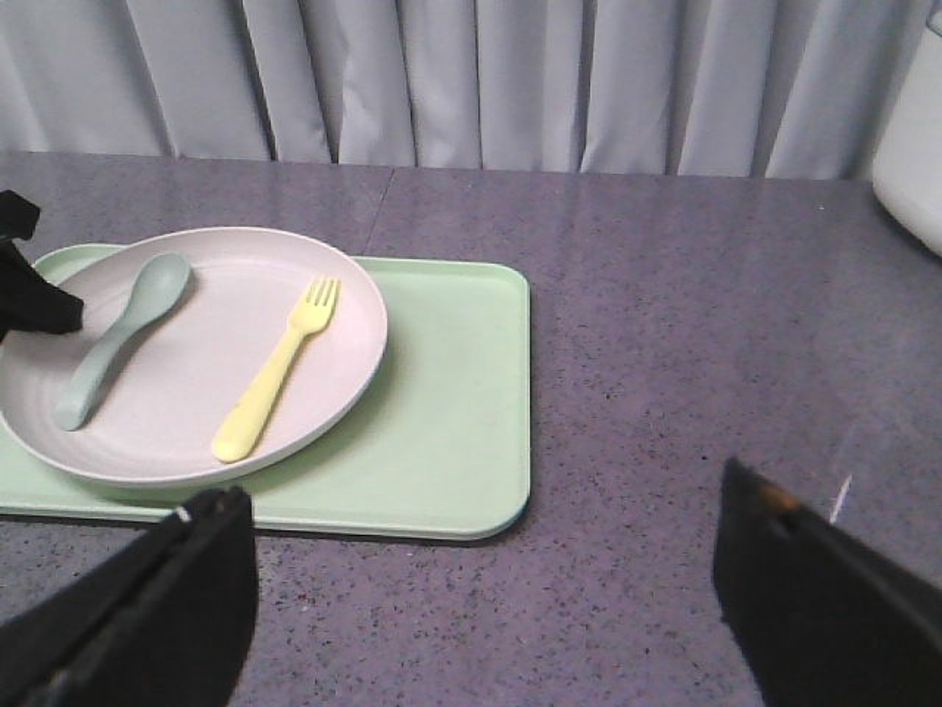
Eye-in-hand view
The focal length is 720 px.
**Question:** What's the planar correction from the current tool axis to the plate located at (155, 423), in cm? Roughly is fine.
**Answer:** 19 cm to the left and 13 cm down

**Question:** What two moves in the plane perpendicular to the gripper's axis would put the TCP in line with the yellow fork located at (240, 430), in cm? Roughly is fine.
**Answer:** 13 cm to the left and 13 cm down

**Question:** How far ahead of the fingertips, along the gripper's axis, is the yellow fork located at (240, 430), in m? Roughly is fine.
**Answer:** around 0.27 m

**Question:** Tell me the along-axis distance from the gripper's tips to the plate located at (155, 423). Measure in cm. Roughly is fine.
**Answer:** around 28 cm

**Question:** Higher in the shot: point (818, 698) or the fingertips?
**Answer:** the fingertips

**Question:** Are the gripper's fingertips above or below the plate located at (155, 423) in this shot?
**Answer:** below

